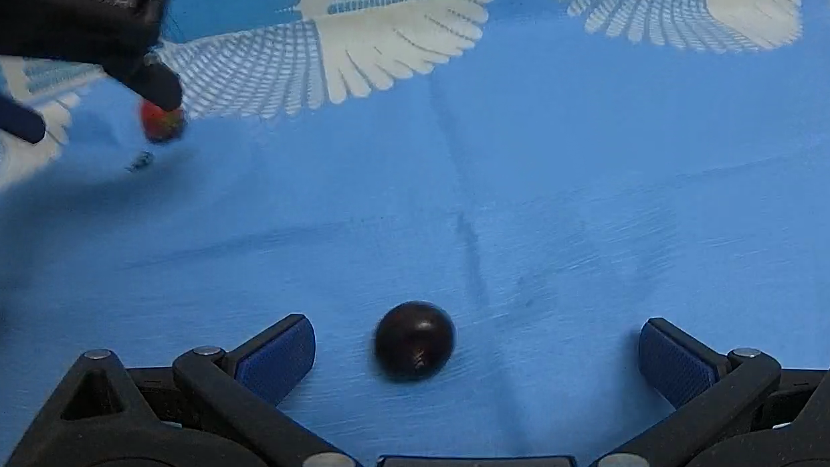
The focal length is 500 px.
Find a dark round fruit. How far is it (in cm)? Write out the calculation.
Position in the image: (414, 340)
Edge pixels: (373, 342), (454, 342)
Apparent span = 454 - 373 = 81 px
True span ~ 2.4 cm
Distance = focal length * true span / apparent span = 500 * 2.4 / 81 = 14.8 cm
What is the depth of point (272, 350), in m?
0.105
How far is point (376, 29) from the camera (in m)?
0.340
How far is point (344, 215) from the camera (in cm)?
20.2
